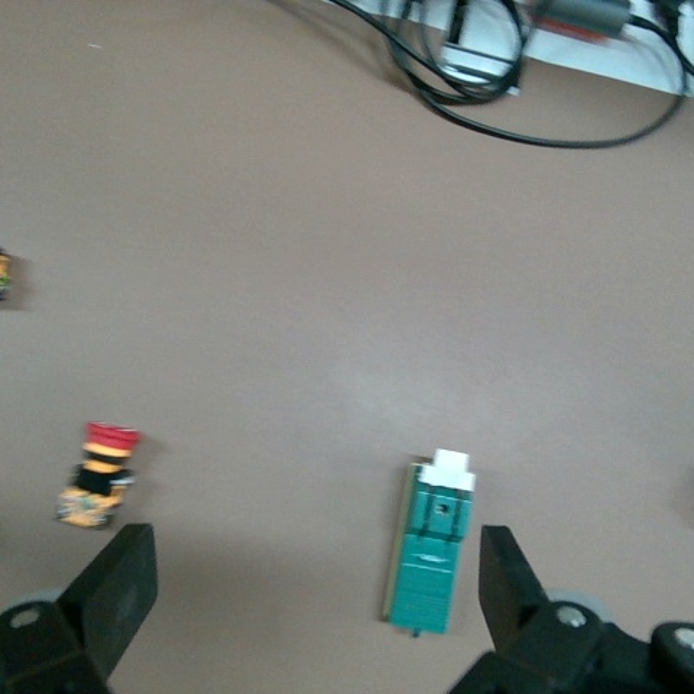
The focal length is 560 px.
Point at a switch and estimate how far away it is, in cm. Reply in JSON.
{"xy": [433, 545], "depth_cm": 41.7}
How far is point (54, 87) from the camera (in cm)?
48.4
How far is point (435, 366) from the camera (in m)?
0.473
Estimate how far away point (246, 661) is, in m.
0.421
